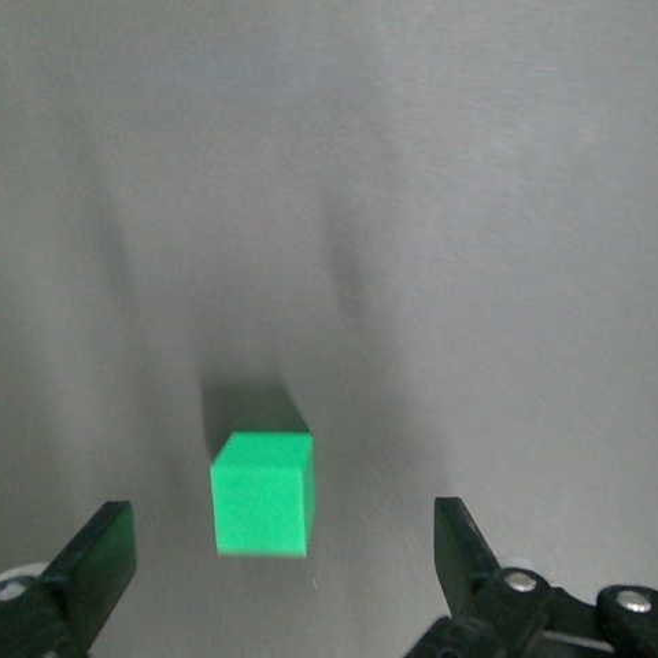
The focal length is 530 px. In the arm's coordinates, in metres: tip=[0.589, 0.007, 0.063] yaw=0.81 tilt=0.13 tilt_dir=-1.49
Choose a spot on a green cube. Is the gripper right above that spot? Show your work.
Green cube: at (262, 472)
Spot straight below the gripper: (300, 482)
Gap right in the image ≈ -0.014 m
Gap up in the image ≈ 0.005 m
Image right, in the arm's axes = (cos(yaw), sin(yaw)) = (cos(0.81), sin(0.81)) = (0.689, 0.724)
Image up, in the arm's axes = (-sin(yaw), cos(yaw)) = (-0.724, 0.689)
Move = gap right · image right + gap up · image up = -0.014 · (0.689, 0.724) + 0.005 · (-0.724, 0.689) = (-0.013, -0.007) m
New position = tip + move = (0.589, 0.007) + (-0.013, -0.007) = (0.576, 0.000) m
Length of the move = √((-0.013)² + (-0.007)²) = 0.015 m
Lined up (within 0.02 m)? 0.015 < 0.02, so yes
